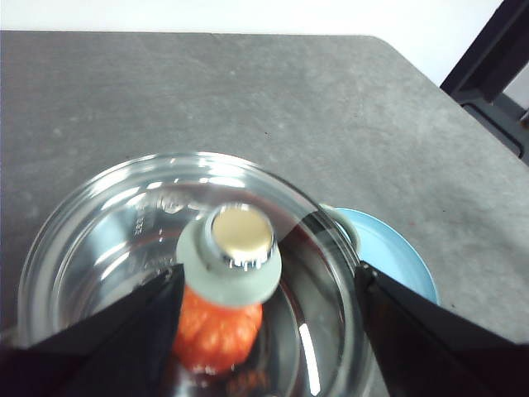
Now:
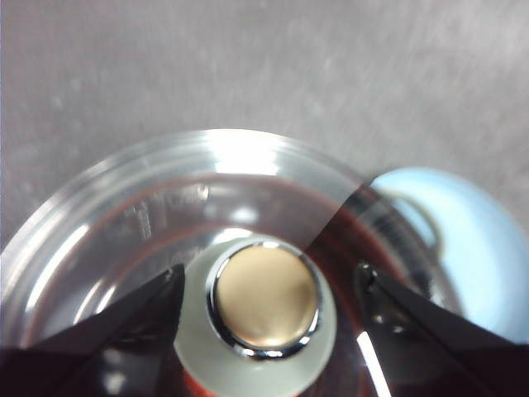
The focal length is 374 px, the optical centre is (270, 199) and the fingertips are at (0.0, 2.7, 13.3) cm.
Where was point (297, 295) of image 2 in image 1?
[259, 232]
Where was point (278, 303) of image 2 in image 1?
[248, 235]
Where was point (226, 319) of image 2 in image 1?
[219, 243]
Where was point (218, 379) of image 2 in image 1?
[211, 288]
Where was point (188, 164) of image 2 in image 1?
[179, 175]
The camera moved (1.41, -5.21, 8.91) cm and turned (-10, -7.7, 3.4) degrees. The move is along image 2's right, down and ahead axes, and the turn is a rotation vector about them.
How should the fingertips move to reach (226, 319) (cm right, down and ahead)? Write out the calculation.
Same point in image 1: (219, 243)
Lens distortion: small
With the camera's turn undone = (219, 243) rotated by (10, 7.7, -3.4) degrees = (271, 179)
Shift in y = 179 - 319 = -140 px
Pixels from centre = 179 - 199 = -20 px
Depth = (focal length × move down - pixels from centre × move ahead) / shift = (374 × (-5.21) - (-20) × 8.91) / (-140) = (-1948.54 - (-178.2)) / (-140) = -1770.34 / (-140) = 12.6 cm
Right of the camera = (x - centre x) × depth / focal length = (226 - 270) × 12.6 / 374 = -1.5 cm
Down from the camera = (y - centre y) × depth / focal length = (319 - 199) × 12.6 / 374 = 4.0 cm
From the fingertips = (right, down, depth) - fingertips = (-1.5, 4.0, 12.6) - (0.0, 2.7, 13.3) = (-1.5, 1.3, -0.7) cm
Would closing now pinch that exact spot? maybe
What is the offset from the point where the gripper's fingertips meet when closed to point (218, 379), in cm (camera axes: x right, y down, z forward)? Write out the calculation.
Same point in image 1: (211, 288)
Lens distortion: small
With the camera's turn undone = (211, 288) rotated by (10, 7.7, -3.4) degrees = (266, 222)
Shift in y = 222 - 379 = -157 px
Pixels from centre = 222 - 199 = 23 px
Depth = (focal length × move down - pixels from centre × move ahead) / shift = (374 × (-5.21) - 23 × 8.91) / (-157) = (-1948.54 - 204.93) / (-157) = -2153.47 / (-157) = 13.7 cm
Right of the camera = (x - centre x) × depth / focal length = (218 - 270) × 13.7 / 374 = -1.9 cm
Down from the camera = (y - centre y) × depth / focal length = (379 - 199) × 13.7 / 374 = 6.6 cm
From the fingertips = (right, down, depth) - fingertips = (-1.9, 6.6, 13.7) - (0.0, 2.7, 13.3) = (-1.9, 3.9, 0.4) cm
Would closing now pinch that exact spot? no
